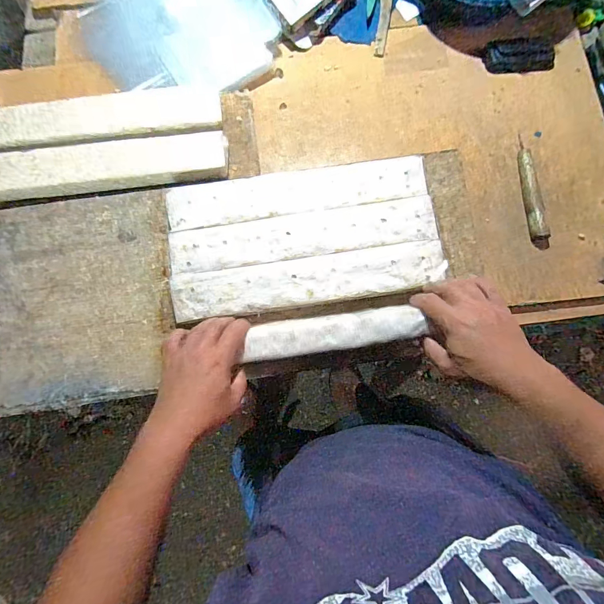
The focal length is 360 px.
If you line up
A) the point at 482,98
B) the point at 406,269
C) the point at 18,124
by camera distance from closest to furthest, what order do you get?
the point at 406,269 < the point at 18,124 < the point at 482,98

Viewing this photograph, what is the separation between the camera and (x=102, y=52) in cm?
61.8

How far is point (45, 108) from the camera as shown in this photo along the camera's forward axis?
1.757 feet

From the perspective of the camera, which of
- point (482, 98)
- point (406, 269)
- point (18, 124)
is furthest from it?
point (482, 98)

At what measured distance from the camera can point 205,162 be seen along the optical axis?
54.6 cm

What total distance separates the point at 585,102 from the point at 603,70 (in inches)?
3.46

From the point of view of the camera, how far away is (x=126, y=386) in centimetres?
49.7

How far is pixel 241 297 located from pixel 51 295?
0.29m

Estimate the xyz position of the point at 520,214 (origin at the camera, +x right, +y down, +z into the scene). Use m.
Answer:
(0.330, -0.132, 0.547)

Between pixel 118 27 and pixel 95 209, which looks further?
pixel 118 27

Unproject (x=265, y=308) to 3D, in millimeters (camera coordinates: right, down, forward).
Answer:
(-49, 9, 474)

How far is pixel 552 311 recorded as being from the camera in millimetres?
532

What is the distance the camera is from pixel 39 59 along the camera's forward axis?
26.10 inches

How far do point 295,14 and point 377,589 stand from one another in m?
0.74

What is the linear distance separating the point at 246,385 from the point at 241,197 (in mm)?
265

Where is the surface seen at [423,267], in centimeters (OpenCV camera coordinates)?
(15.5, -4.4, 46.1)

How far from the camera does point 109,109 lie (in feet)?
1.80

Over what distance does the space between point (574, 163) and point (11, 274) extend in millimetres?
886

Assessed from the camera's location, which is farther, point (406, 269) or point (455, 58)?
point (455, 58)

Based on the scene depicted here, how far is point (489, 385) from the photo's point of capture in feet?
1.24

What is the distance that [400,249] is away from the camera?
1.566 feet

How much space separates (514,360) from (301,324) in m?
0.23

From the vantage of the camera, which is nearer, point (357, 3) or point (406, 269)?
point (406, 269)
